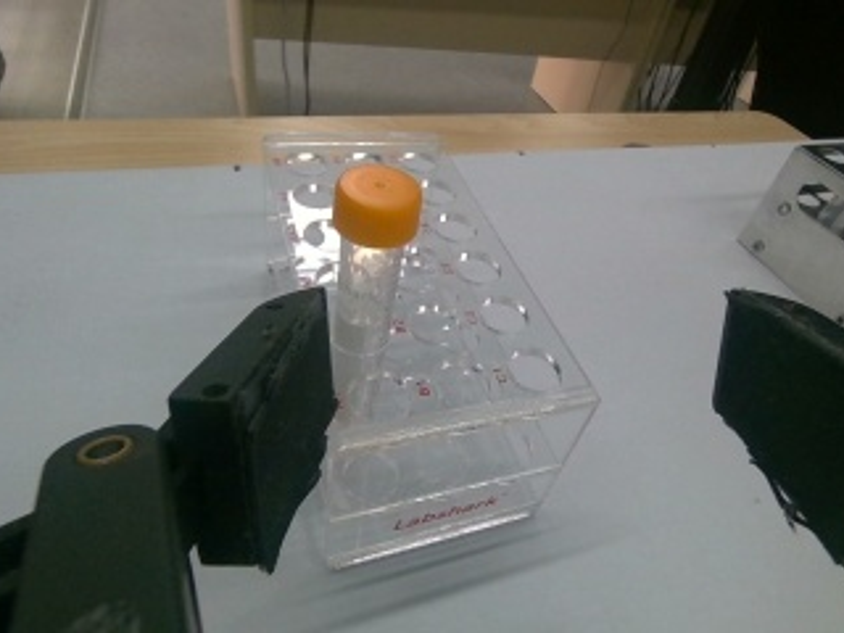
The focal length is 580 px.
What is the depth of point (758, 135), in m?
0.600
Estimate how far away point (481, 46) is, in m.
1.556
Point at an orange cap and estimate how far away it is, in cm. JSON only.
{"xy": [375, 191], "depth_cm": 13.5}
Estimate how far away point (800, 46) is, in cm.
127.2
